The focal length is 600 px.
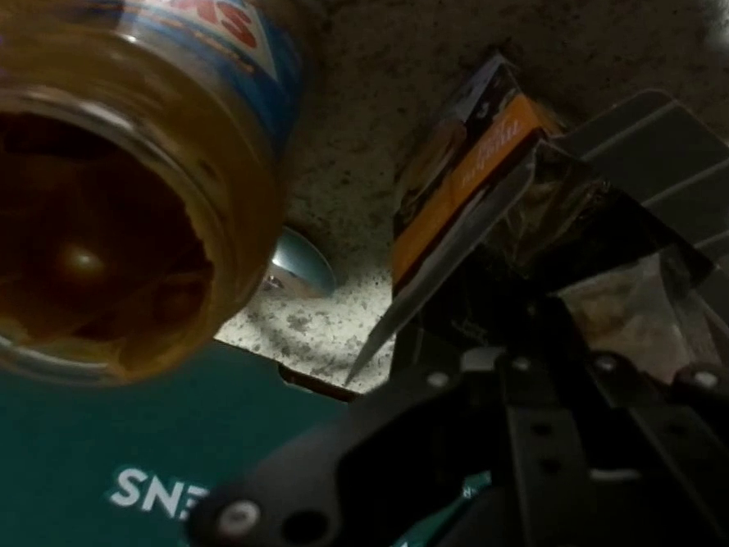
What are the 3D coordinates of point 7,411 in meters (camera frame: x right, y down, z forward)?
(-0.168, 0.065, 0.302)

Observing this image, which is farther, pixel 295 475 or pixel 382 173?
pixel 382 173

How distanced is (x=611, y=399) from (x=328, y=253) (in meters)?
0.263

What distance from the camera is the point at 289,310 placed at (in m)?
0.385

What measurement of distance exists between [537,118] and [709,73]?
157 mm

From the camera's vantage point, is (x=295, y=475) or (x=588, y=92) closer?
(x=295, y=475)

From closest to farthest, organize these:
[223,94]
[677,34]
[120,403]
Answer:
[223,94] → [677,34] → [120,403]

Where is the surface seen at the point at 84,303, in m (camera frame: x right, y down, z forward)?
(-0.090, 0.010, 0.205)

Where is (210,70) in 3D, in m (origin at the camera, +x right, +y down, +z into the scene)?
(-0.042, -0.055, 0.168)

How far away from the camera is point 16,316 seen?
184 mm

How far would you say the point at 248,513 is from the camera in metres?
0.087

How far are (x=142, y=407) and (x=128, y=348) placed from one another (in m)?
0.162

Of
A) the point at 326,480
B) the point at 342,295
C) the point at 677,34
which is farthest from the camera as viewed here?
the point at 342,295

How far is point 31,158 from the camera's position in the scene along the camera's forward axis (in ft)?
0.656

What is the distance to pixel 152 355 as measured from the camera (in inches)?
7.00

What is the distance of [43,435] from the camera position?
301mm

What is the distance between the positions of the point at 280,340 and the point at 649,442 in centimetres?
32.4

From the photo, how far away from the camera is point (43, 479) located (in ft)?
0.943

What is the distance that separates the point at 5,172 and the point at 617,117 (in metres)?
0.185

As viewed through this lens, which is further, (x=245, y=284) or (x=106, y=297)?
(x=106, y=297)

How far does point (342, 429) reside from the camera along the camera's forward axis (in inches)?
4.16

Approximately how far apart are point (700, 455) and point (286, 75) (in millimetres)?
180

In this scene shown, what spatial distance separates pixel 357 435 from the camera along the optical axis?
0.103m
